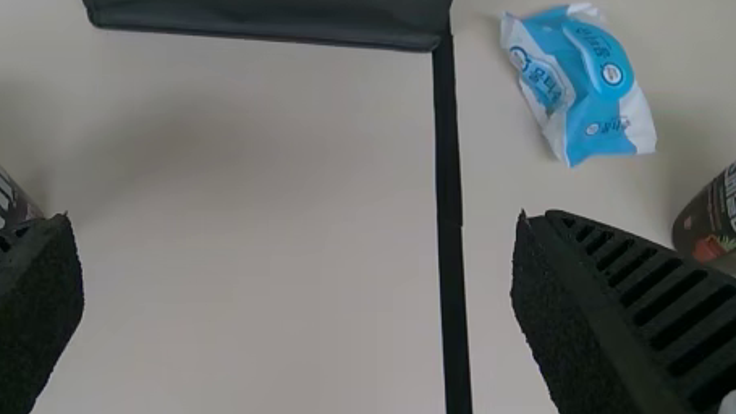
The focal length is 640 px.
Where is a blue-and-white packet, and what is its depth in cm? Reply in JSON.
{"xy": [579, 86], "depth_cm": 46.5}
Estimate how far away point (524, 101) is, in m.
0.52
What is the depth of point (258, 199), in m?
0.47
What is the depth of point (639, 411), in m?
0.07
